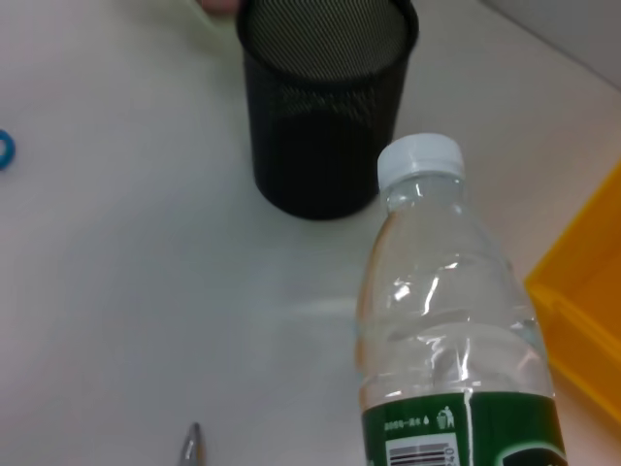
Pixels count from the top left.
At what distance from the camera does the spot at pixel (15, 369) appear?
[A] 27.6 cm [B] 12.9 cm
[A] 27.6 cm

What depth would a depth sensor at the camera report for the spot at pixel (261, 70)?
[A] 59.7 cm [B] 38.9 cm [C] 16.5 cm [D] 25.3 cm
[D] 25.3 cm

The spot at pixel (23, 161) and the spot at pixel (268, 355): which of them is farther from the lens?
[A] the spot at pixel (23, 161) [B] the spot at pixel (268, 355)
[A] the spot at pixel (23, 161)

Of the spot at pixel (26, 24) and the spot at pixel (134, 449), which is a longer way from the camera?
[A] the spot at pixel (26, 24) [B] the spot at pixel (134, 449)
[A] the spot at pixel (26, 24)

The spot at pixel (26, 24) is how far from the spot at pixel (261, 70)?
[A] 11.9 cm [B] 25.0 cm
[B] 25.0 cm

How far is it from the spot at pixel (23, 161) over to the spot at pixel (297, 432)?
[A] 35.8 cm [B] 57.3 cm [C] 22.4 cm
[C] 22.4 cm

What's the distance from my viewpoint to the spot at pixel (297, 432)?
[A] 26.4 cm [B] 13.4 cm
[A] 26.4 cm

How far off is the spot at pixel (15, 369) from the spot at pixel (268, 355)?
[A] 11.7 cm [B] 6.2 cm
[A] 11.7 cm

